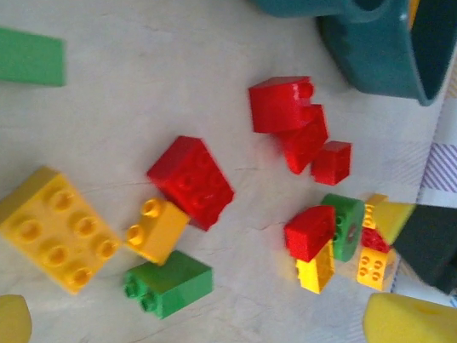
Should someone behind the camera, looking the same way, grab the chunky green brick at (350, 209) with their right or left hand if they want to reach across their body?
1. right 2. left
2.
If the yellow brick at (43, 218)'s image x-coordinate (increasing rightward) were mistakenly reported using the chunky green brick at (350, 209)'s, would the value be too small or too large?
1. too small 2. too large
2.
